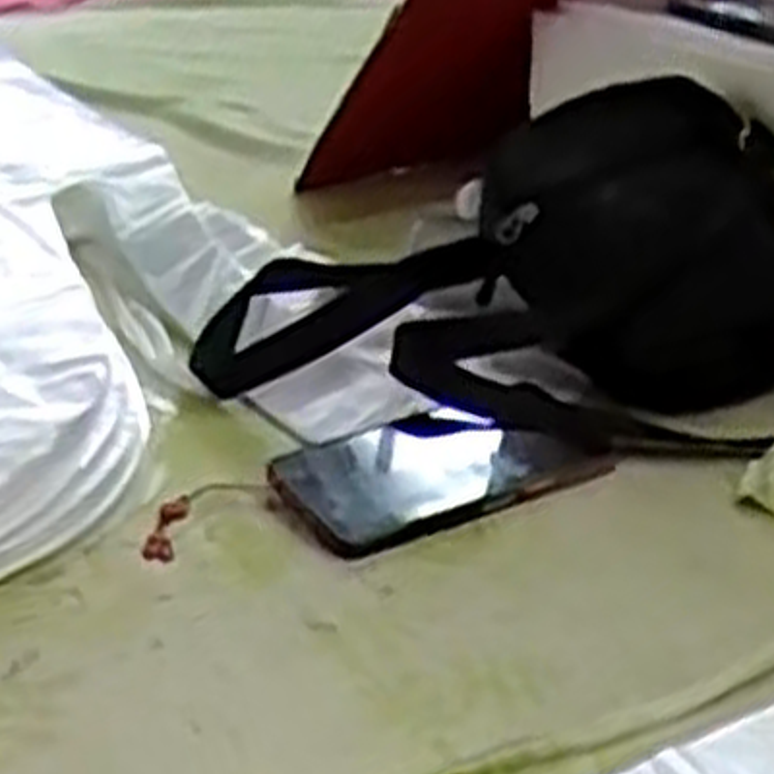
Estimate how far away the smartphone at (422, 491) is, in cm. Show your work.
Opposite edges: (329, 550), (612, 457)
True span across the line of sight ≈ 14.5 cm
Span in pixels = sqrt((612 - 329)^2 + (550 - 457)^2) = 298 px
Focal length ≈ 1480 px
Distance = focal length * true span / span in pixels = 1480 * 14.5 / 298 = 72.0 cm
